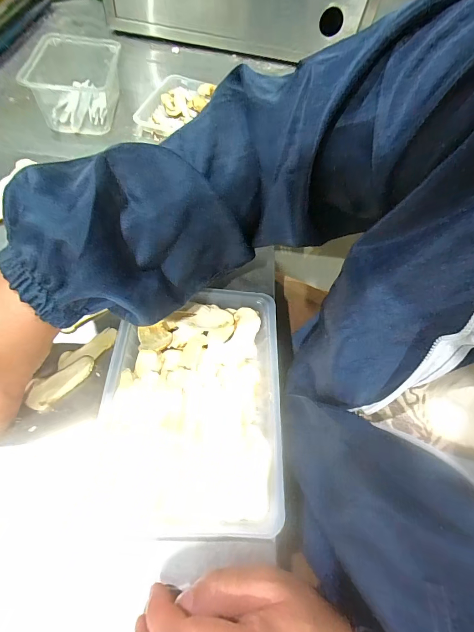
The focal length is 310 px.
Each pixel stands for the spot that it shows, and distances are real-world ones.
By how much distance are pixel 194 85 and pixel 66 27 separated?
0.372 metres

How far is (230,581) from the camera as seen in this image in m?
0.197

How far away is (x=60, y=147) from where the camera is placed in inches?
17.99

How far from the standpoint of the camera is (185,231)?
227 mm

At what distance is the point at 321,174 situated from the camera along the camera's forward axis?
0.230m

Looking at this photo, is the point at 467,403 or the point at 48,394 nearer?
the point at 467,403

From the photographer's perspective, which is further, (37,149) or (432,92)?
(37,149)

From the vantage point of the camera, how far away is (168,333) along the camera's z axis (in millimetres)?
302

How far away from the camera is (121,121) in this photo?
0.508 meters

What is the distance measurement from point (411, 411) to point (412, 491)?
44 millimetres

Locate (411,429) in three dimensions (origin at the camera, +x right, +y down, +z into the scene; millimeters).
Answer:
(100, 65, 181)

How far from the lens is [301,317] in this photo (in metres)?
0.454

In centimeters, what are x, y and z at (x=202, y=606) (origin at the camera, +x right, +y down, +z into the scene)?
(-2.1, 17.6, 19.1)

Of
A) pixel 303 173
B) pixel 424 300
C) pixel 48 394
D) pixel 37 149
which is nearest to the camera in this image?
pixel 424 300

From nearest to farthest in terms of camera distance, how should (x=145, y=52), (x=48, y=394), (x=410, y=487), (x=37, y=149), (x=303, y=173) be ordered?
(x=410, y=487) → (x=303, y=173) → (x=48, y=394) → (x=37, y=149) → (x=145, y=52)

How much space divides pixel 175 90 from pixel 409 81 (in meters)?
0.479

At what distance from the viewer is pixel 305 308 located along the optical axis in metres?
0.458

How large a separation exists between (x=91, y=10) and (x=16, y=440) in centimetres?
88.7

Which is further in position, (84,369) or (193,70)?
(193,70)

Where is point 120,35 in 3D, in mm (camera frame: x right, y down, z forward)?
(-251, -602, 676)

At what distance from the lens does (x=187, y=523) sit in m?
0.221

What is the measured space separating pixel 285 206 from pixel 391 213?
75 mm

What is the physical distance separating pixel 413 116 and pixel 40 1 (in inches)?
35.47
